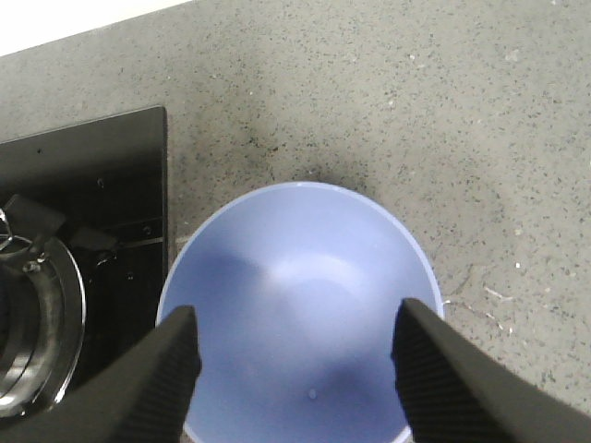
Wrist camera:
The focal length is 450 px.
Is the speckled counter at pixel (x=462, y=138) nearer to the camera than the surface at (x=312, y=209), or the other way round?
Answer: The surface at (x=312, y=209)
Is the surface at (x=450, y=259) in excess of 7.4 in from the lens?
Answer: Yes
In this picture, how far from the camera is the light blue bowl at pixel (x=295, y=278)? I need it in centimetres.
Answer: 30.3 cm
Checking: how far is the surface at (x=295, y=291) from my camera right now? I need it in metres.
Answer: 0.301 m
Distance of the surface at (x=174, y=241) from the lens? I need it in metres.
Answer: 0.343 m
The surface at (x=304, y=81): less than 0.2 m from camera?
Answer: No
